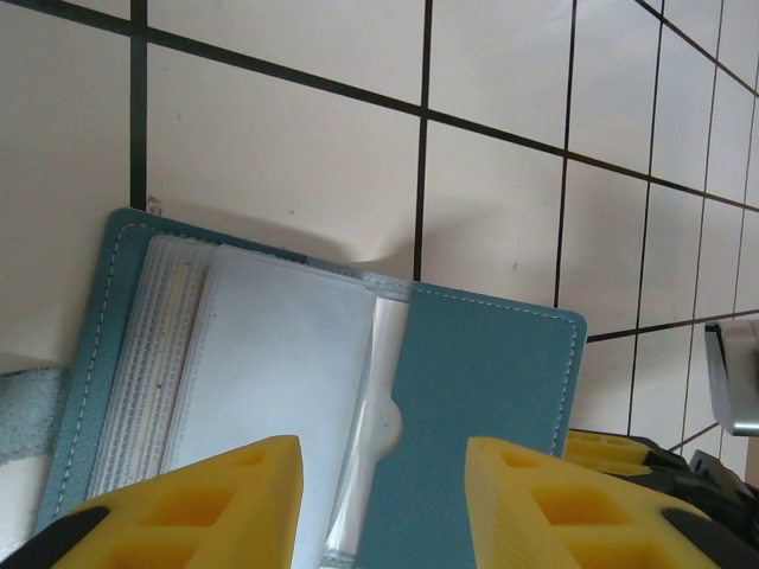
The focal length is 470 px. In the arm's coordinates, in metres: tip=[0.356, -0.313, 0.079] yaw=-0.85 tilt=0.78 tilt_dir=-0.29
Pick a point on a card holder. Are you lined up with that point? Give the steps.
Card holder: pixel (485, 403)
Where the gripper would land if lowered vertically: (263, 395)
Gap right in the image: about 0.059 m
Gap up in the image: about -0.007 m
Image right, in the arm's axes = (cos(yaw), sin(yaw)) = (cos(-0.85), sin(-0.85)) = (0.660, -0.751)
Image up, in the arm's axes = (-sin(yaw), cos(yaw)) = (0.751, 0.660)
Move = gap right * image right + gap up * image up = 0.059 * (0.660, -0.751) + (-0.007) * (0.751, 0.660) = (0.034, -0.049) m
New position = tip + move = (0.356, -0.313) + (0.034, -0.049) = (0.390, -0.362) m
Distance to move = sqrt(0.034^2 + (-0.049)^2) = 0.060 m
Lined up (within 0.02 m)? 0.060 >= 0.02, so no
